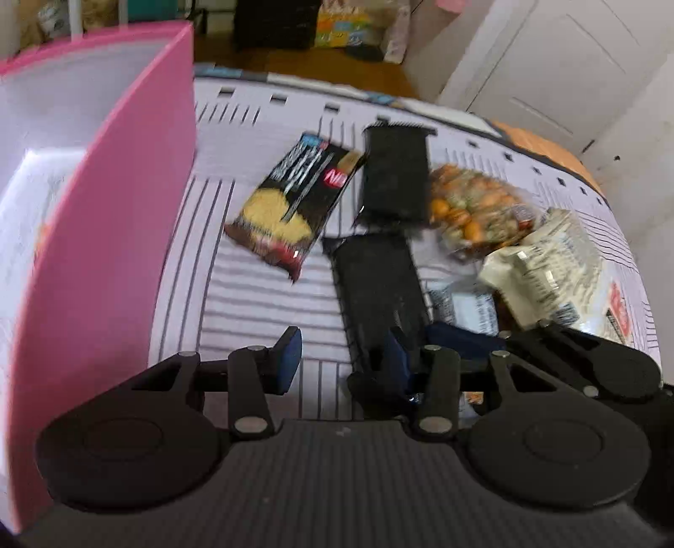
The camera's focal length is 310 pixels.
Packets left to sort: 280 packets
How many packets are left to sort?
280 packets
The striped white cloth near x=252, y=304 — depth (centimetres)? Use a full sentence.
The camera depth at the striped white cloth near x=252, y=304 is 17.9 centimeters.
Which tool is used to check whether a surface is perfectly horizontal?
A spirit level
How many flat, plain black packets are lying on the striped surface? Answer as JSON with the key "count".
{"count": 2}
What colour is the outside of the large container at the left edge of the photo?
The outside of the container is pink.
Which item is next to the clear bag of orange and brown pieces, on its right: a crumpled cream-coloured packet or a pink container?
The crumpled cream-coloured packet is next to the clear bag, on its right.
